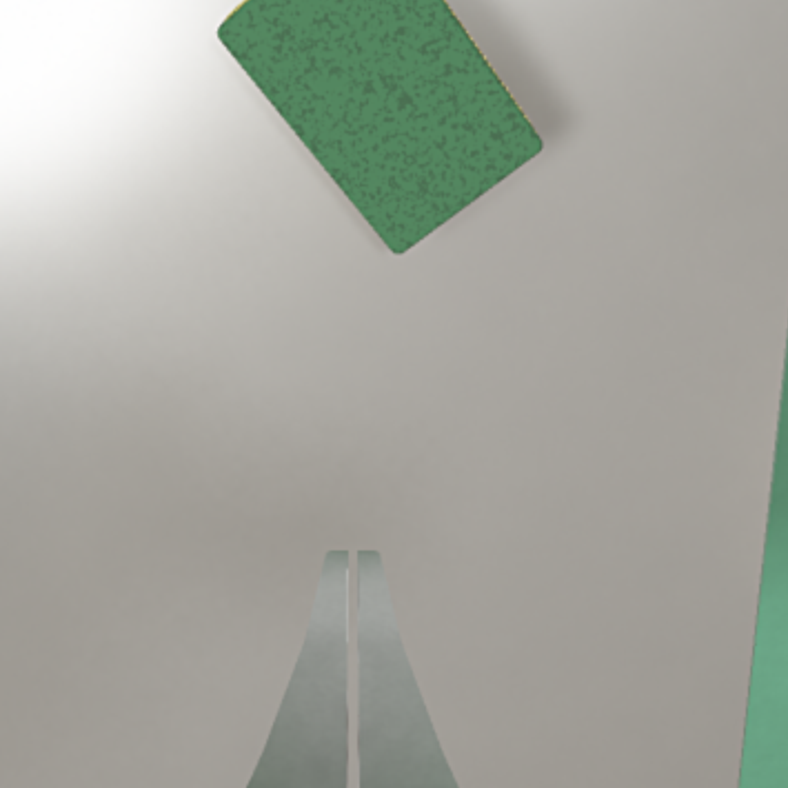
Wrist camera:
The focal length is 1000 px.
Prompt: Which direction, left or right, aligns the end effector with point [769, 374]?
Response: right

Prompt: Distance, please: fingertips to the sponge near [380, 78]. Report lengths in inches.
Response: 10.7 inches

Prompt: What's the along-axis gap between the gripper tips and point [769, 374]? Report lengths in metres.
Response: 0.307 metres

